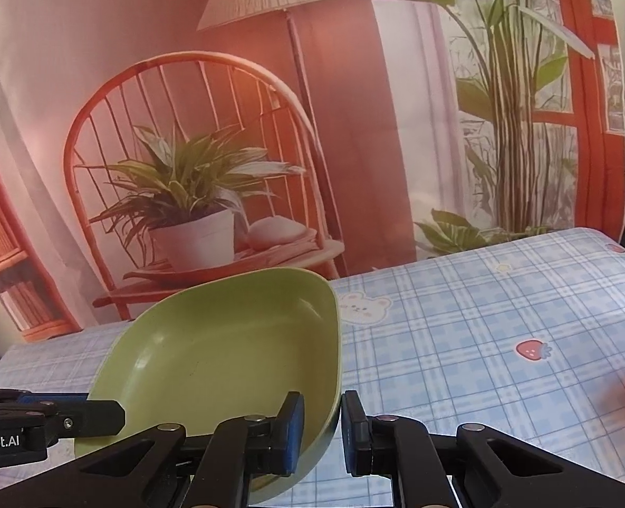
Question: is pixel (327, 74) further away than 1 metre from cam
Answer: No

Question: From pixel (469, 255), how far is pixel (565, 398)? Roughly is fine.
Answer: 0.23 metres

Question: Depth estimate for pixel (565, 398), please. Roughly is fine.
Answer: 0.23 metres

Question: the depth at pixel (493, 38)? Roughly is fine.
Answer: 0.45 metres

